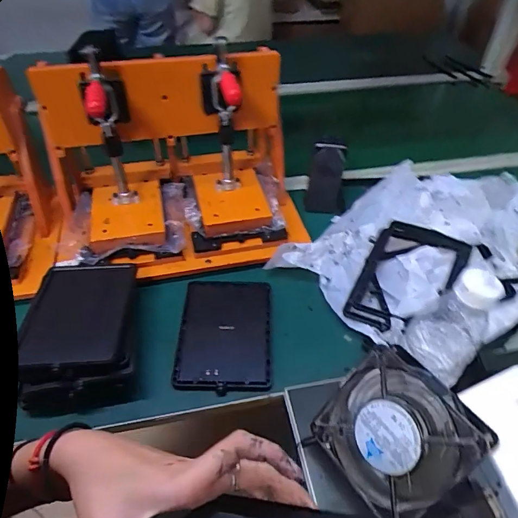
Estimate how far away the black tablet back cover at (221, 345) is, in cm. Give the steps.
Endpoints: (220, 281), (220, 395)
True size ≈ 14.8 cm
Size in pixels = 395 - 281 = 114 px
Focal length ≈ 420 px
Depth = focal length × true size / size in pixels = 420 × 14.8 / 114 = 54.5 cm
